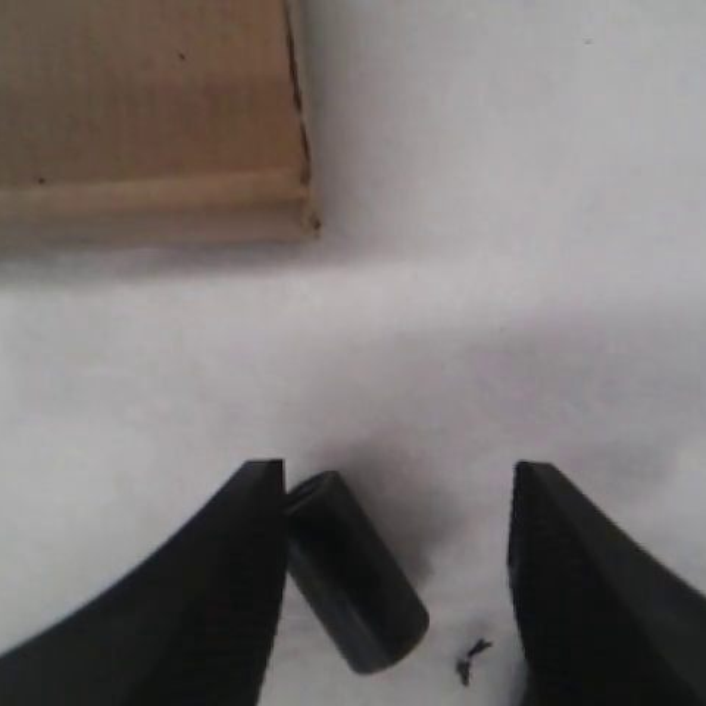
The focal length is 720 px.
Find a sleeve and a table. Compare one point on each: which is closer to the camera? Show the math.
Sleeve: pixel (353, 590), depth ≈ 12.7 cm
Table: pixel (630, 294), depth ≈ 15.6 cm
Comparison: 12.7 < 15.6
Closer: sleeve
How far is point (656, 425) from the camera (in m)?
0.155
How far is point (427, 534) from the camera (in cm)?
15.0
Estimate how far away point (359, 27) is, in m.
0.152
